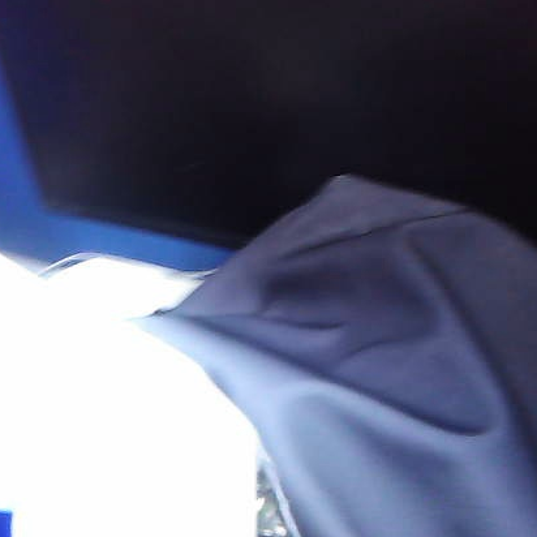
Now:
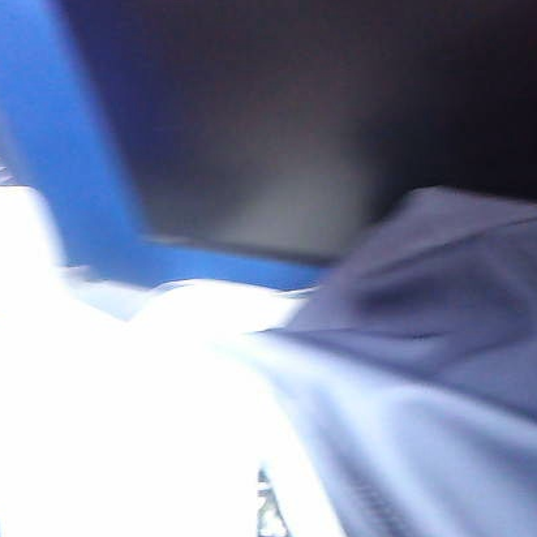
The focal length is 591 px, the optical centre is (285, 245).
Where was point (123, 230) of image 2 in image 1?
[14, 197]
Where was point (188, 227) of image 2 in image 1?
[84, 197]
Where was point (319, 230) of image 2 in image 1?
[222, 208]
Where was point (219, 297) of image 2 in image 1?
[116, 274]
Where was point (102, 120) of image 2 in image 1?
out of view
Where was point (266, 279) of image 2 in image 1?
[167, 258]
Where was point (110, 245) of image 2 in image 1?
out of view
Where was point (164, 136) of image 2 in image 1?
[62, 97]
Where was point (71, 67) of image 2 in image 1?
out of view
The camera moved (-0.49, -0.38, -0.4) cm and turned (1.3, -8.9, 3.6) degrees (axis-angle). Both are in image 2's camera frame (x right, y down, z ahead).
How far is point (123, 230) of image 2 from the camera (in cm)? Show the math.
Same point in image 1: (14, 197)
Lens distortion: small
With the camera's turn undone = (14, 197) rotated by (-1.3, 8.9, -3.6) degrees = (117, 226)
Disparity in x = 117 − 123 = -6 px, too small to triangulate
Estimated depth ≈ 74.0 cm
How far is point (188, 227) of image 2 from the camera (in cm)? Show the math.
Same point in image 1: (84, 197)
Lens distortion: small
With the camera's turn undone = (84, 197) rotated by (-1.3, 8.9, -3.6) degrees = (180, 221)
Disparity in x = 180 − 188 = -8 px, too small to triangulate
Estimated depth ≈ 44.8 cm
